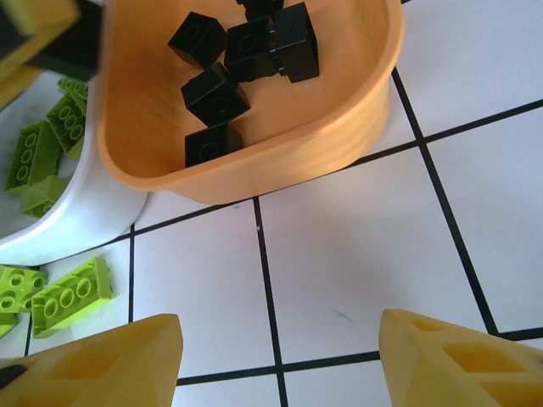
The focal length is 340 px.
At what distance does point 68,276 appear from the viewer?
23.6cm

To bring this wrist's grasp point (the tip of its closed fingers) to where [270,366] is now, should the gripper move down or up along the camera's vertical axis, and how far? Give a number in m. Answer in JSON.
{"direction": "down", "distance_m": 0.049}

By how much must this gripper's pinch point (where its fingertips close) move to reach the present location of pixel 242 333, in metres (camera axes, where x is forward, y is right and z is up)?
(0.092, -0.018, -0.036)

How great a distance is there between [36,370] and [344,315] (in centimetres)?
13.4

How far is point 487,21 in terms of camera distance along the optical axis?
0.19 meters

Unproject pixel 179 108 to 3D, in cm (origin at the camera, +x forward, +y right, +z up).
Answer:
(25.1, -6.9, 7.4)

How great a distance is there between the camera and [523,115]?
16.3 centimetres

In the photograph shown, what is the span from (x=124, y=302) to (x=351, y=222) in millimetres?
159

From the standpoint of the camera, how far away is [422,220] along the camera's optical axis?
167mm

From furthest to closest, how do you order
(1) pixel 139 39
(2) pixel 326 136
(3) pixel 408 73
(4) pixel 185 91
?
(1) pixel 139 39 → (4) pixel 185 91 → (3) pixel 408 73 → (2) pixel 326 136

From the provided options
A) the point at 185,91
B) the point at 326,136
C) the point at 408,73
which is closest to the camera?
the point at 326,136

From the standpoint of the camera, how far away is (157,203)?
0.24 metres

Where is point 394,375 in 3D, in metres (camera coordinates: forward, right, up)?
(0.083, 0.031, -0.042)

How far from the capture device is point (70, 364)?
0.224ft

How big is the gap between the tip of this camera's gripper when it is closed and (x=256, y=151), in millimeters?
74

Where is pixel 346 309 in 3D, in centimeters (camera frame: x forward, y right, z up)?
(16.7, 3.8, -5.1)

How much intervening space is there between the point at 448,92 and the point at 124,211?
21.0 centimetres

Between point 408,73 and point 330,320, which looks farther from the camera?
point 408,73

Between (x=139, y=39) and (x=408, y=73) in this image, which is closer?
(x=408, y=73)

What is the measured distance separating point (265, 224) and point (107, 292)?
11.9 cm

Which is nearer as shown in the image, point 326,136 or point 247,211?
point 326,136

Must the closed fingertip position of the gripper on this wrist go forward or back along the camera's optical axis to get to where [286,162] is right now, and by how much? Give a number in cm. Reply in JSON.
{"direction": "forward", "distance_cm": 6.5}

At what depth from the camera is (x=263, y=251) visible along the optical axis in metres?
0.20

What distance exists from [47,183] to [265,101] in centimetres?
17.0

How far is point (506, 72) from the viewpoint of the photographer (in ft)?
0.57

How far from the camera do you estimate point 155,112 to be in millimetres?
229
